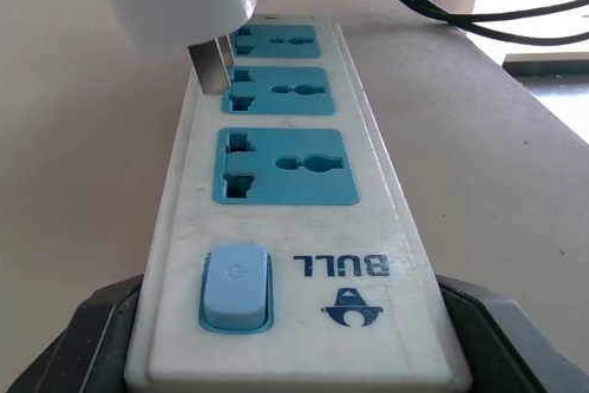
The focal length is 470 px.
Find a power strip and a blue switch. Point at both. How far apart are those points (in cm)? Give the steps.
Power strip: pixel (294, 335), depth: about 7.9 cm
Blue switch: pixel (234, 300), depth: about 8.0 cm
Difference in the image plane: about 1.2 cm
Depth difference = 8.0 - 7.9 = 0.1 cm
Total distance = sqrt(difference in the image plane^2 + depth difference^2) = sqrt(1.2^2 + 0.1^2) = 1.2 cm
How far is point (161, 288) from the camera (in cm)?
8.8
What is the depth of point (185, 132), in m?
0.130
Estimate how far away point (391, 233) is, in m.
0.098
